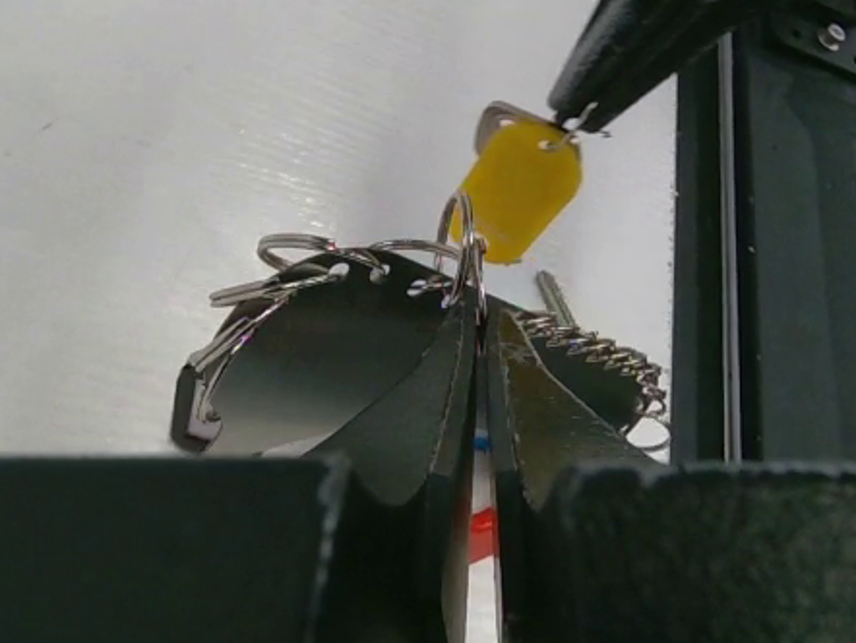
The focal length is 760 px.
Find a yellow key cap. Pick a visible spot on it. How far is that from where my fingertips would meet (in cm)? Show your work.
Where the fingertips would meet: at (479, 326), depth: about 14.9 cm
Yellow key cap: at (525, 177), depth: about 16.4 cm
Ahead = object depth - fingertip depth = 16.4 - 14.9 = 1.5 cm
Right of the fingertips: about 1.0 cm
Down from the fingertips: about -3.0 cm
Straight-line distance = sqrt(ahead^2 + right^2 + down^2) = sqrt(1.5^2 + 1.0^2 + (-3.0)^2) = 3.5 cm
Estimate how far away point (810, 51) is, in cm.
38.3
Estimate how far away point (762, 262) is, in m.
0.317
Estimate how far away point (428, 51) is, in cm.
29.8
